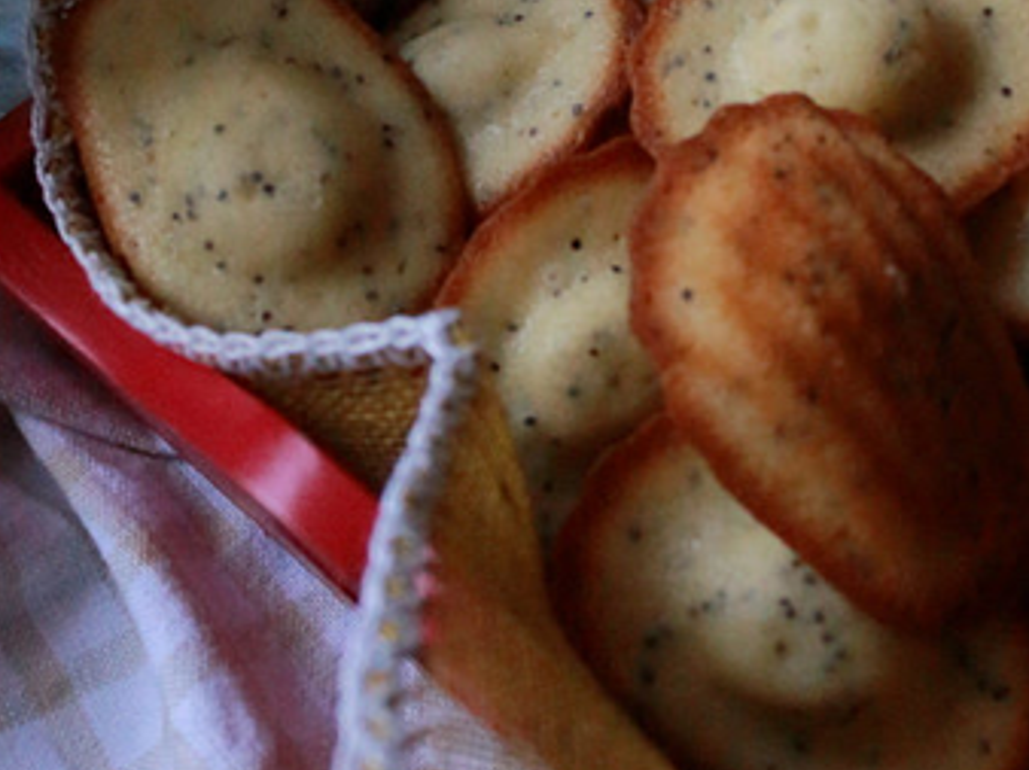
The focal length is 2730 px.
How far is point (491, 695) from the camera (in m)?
0.33
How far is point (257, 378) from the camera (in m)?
0.36
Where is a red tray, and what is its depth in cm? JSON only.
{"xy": [147, 366], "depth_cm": 37.3}
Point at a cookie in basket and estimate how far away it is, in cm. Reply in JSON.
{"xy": [844, 357], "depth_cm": 34.4}
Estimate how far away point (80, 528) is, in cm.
42.7
